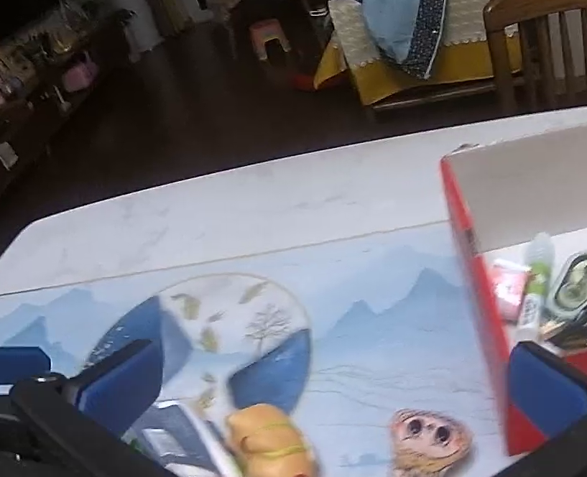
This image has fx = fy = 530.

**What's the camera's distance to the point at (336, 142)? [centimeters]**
221.2

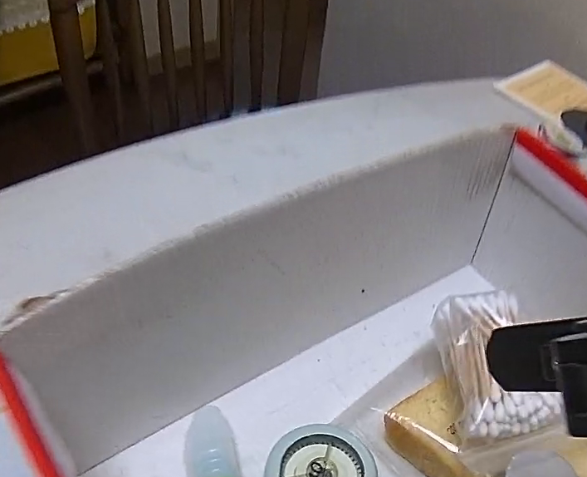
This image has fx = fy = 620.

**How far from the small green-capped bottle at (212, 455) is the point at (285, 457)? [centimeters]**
3.4

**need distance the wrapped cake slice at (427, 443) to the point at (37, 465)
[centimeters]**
17.3

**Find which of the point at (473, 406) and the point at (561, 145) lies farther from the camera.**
point at (561, 145)

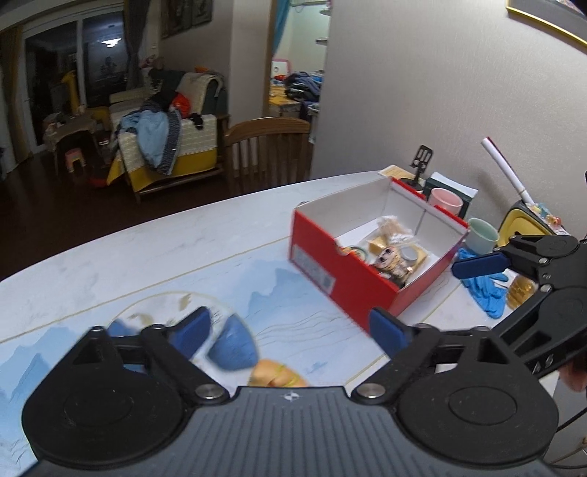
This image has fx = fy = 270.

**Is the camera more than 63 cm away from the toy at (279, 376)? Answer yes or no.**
No.

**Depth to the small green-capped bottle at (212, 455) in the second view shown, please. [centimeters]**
26.5

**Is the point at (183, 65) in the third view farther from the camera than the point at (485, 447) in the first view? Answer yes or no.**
Yes.

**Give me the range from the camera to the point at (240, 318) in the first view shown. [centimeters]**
50.3

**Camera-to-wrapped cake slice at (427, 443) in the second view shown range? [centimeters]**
26.5

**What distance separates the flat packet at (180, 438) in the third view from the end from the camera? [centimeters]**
35.7

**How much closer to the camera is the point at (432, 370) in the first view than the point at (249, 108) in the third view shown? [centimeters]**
161.6

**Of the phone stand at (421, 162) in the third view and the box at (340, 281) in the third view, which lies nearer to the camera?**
box

